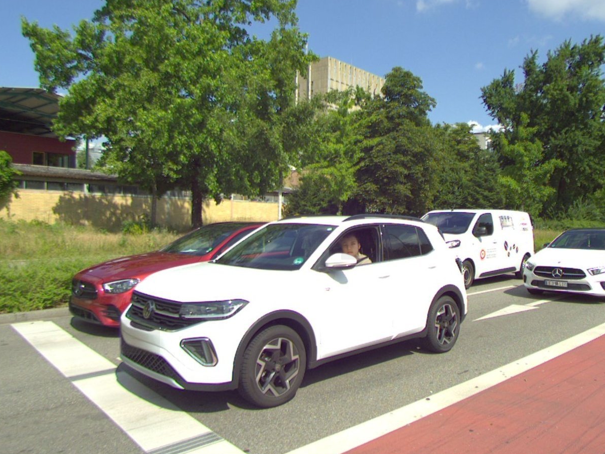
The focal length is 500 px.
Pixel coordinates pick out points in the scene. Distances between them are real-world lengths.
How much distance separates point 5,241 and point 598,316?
15122 mm

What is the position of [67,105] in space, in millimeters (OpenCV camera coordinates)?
(-11035, -5482, 23895)

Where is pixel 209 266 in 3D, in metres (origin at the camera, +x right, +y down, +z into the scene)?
(-0.88, 0.36, 4.77)

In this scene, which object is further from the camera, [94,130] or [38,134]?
[38,134]

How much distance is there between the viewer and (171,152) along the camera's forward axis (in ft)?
56.8

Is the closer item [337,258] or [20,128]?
[337,258]

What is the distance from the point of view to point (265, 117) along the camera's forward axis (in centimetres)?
1158

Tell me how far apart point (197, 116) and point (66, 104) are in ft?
26.3

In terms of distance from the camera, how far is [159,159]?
16725mm

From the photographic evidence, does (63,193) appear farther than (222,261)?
Yes

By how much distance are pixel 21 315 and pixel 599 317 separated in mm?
8888

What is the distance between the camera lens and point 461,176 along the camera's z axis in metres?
45.8

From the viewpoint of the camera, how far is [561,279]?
998cm

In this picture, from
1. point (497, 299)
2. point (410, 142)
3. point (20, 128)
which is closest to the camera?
point (497, 299)

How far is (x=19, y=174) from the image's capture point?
25539 mm

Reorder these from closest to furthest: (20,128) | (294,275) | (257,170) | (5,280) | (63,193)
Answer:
(294,275) < (5,280) < (257,170) < (63,193) < (20,128)

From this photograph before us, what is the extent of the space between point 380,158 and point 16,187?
67.6ft

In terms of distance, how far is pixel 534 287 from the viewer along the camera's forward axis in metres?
10.3

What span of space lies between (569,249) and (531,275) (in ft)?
3.09

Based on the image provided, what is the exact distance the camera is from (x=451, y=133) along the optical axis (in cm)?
5139

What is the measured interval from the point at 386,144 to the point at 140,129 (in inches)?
764

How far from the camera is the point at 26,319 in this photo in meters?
7.60

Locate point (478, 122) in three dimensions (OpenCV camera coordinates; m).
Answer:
(18.07, -10.32, 50.78)
